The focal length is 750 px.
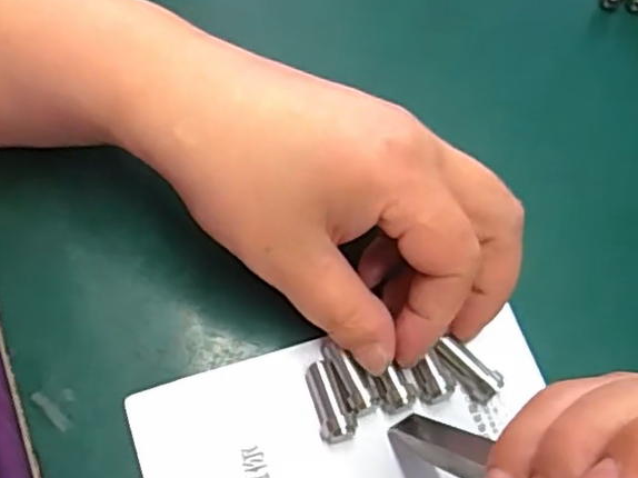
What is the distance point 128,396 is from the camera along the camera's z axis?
9.84 inches

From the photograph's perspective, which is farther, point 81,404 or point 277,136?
point 81,404

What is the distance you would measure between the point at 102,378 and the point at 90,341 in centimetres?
1.4

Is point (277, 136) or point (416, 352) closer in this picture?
point (277, 136)

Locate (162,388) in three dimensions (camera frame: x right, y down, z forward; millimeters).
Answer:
(-53, 50, 251)

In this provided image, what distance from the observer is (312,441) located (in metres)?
0.25

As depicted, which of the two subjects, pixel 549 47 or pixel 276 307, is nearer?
pixel 276 307

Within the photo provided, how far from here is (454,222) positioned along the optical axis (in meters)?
0.22

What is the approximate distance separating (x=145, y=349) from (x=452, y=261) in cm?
11.0

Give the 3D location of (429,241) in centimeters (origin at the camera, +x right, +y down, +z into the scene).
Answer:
(3.3, 0.1, 22.3)

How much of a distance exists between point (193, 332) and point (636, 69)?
8.62 inches

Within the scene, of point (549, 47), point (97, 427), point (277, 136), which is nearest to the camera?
point (277, 136)

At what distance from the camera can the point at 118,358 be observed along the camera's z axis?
0.26m

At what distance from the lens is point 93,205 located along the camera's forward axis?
0.929 feet

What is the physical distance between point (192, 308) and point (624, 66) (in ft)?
0.70

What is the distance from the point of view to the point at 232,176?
0.22 metres

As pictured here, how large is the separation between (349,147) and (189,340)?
9.2 cm

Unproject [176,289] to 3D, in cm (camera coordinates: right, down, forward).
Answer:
(-5.1, 1.8, 27.0)

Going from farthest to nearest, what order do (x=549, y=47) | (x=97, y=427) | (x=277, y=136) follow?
(x=549, y=47)
(x=97, y=427)
(x=277, y=136)

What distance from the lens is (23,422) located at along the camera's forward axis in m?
0.25

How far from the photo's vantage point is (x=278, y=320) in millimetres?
267

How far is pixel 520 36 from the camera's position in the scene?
36.7cm
